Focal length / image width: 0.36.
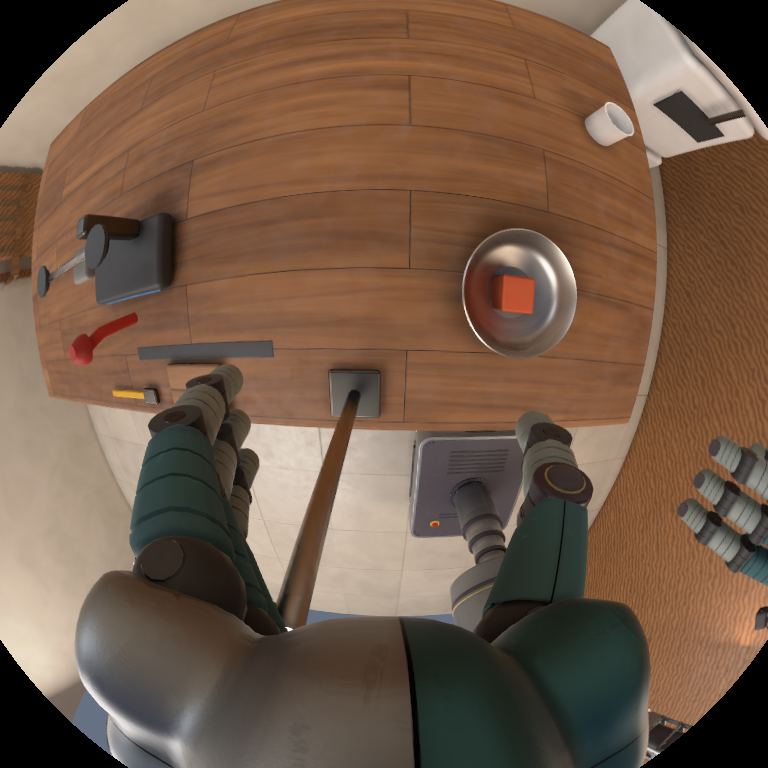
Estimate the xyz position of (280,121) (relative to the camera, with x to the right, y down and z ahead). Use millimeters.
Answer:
(-166, -421, 281)

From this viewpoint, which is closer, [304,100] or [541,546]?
[541,546]

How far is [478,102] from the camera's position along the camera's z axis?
0.263 metres

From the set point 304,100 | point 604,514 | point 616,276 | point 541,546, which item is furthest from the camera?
point 604,514

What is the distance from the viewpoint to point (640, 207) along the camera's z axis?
294 mm

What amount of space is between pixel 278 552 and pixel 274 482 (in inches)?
31.02

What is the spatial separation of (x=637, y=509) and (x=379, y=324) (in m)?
2.192

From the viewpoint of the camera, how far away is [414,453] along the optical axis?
51.18 inches

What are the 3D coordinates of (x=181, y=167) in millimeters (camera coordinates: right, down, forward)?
(-367, -392, 296)

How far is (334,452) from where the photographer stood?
0.260 m

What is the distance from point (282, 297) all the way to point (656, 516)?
2.263m

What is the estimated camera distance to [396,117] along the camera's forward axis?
28.3cm

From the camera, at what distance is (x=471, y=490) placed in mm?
1101

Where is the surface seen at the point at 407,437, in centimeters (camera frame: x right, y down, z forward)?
(12.0, 27.4, 140.2)

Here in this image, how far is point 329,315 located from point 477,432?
910 millimetres

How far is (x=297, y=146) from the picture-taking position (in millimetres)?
301

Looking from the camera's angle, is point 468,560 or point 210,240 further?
point 468,560

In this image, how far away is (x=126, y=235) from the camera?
27.1 cm

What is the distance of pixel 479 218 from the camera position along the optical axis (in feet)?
1.113

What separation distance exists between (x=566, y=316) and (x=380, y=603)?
2.778 meters

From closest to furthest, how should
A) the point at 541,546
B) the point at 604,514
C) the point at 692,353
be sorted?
the point at 541,546
the point at 692,353
the point at 604,514

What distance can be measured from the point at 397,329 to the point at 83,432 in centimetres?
285.7

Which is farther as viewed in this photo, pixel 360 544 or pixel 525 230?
pixel 360 544
